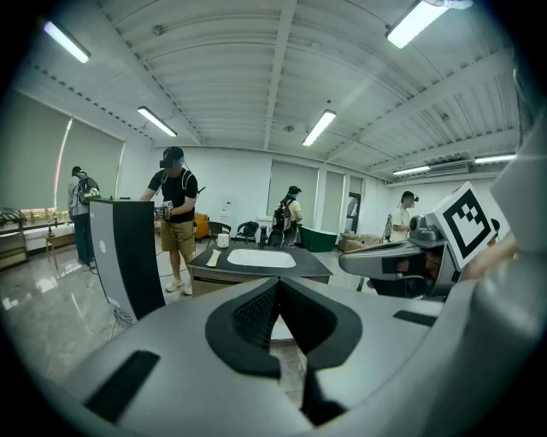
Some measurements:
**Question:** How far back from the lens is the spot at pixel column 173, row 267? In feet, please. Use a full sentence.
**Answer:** The spot at pixel column 173, row 267 sits 4.3 feet from the camera.

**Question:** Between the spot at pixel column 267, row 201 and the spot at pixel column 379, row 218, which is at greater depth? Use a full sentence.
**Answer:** Between the spot at pixel column 267, row 201 and the spot at pixel column 379, row 218, the more distant from the lens is the spot at pixel column 379, row 218.

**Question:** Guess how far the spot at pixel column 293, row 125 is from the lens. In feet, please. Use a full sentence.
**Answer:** Seen from the camera, the spot at pixel column 293, row 125 lies at a depth of 6.8 feet.

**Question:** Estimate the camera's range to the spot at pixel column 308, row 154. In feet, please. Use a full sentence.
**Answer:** The depth of the spot at pixel column 308, row 154 is 11.9 feet.

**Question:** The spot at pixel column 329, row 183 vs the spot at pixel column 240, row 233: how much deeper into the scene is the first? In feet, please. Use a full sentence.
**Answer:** Along the optical axis, the spot at pixel column 329, row 183 is offset behind the spot at pixel column 240, row 233 by 3.7 feet.

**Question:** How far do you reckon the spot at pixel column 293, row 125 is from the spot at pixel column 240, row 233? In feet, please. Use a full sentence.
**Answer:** Measured point to point, the spot at pixel column 293, row 125 and the spot at pixel column 240, row 233 are 8.4 feet apart.

